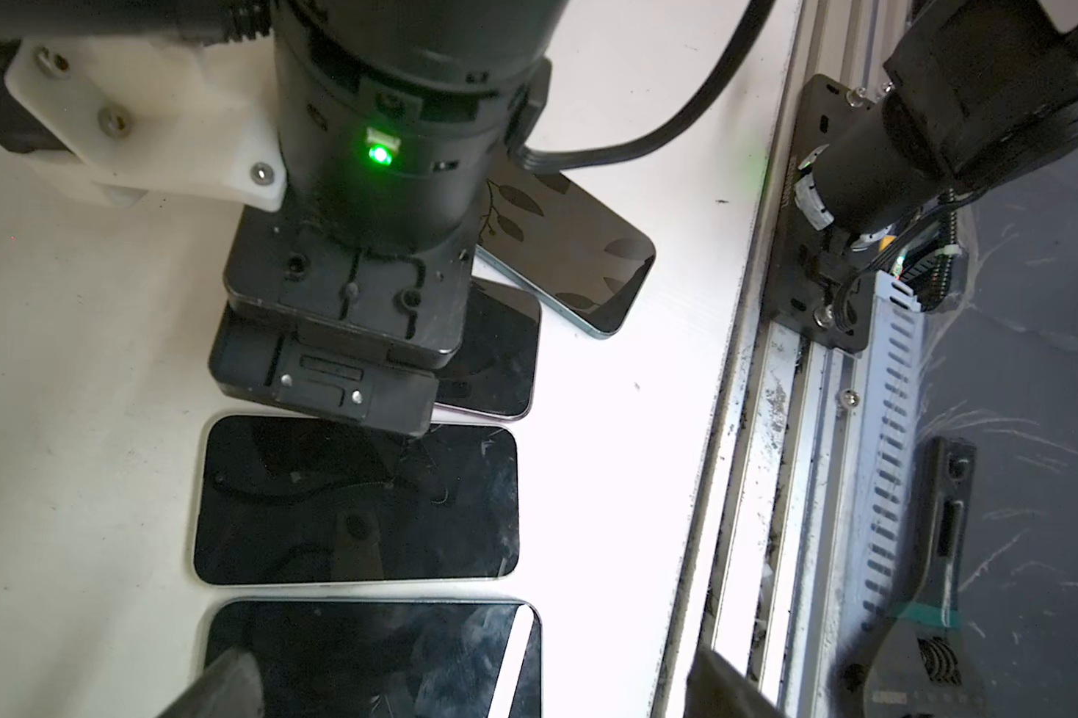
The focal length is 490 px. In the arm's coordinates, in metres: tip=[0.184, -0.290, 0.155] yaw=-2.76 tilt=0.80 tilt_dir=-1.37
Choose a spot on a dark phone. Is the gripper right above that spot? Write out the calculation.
Dark phone: at (400, 688)
Spot straight below the gripper: (415, 618)
Error right in the picture ≈ -0.006 m
Error up in the picture ≈ -0.027 m
Picture right, in the arm's axes = (cos(yaw), sin(yaw)) = (cos(-2.76), sin(-2.76)) = (-0.928, -0.372)
Picture up, in the arm's axes = (-sin(yaw), cos(yaw)) = (0.372, -0.928)
Move = error right * picture right + error up * picture up = -0.006 * (-0.928, -0.372) + (-0.027) * (0.372, -0.928) = (-0.004, 0.027) m
New position = tip + move = (0.184, -0.290) + (-0.004, 0.027) = (0.180, -0.263) m
Distance to move = sqrt((-0.004)^2 + 0.027^2) = 0.027 m
Lined up (within 0.02 m)? 0.027 >= 0.02, so no
